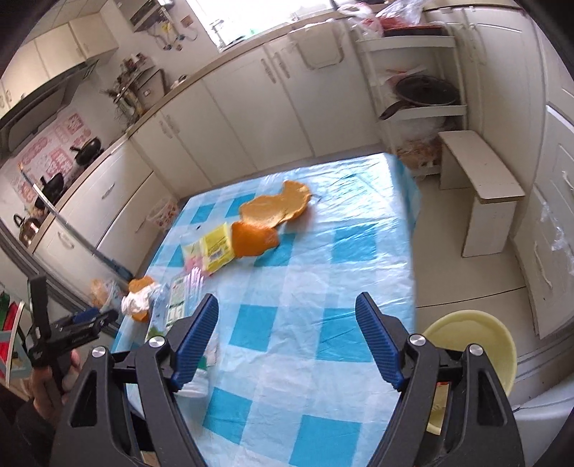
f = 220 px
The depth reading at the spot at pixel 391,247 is 0.230 m.
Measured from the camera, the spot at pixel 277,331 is 0.226 m away.
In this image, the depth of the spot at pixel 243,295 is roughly 0.279 m.
